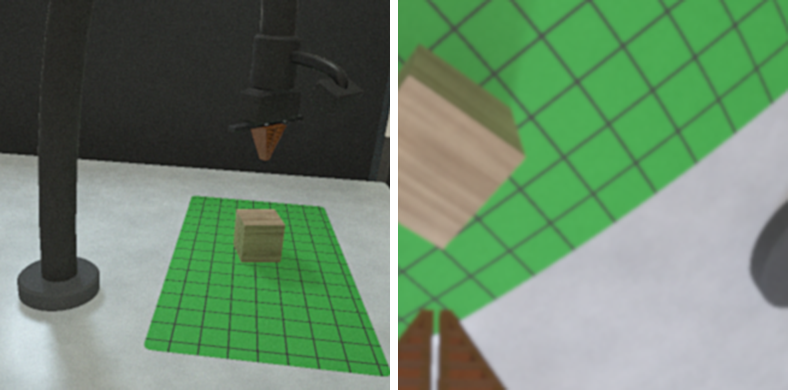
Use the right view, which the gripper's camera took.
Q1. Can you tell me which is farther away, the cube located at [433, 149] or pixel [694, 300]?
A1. pixel [694, 300]

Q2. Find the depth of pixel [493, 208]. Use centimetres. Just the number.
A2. 24.9

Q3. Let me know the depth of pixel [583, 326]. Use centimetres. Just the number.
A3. 31.3

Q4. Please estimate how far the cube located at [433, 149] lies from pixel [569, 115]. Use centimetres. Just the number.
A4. 8.4

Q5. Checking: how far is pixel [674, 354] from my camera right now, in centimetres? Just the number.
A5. 35.3

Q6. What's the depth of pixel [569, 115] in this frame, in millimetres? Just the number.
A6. 234

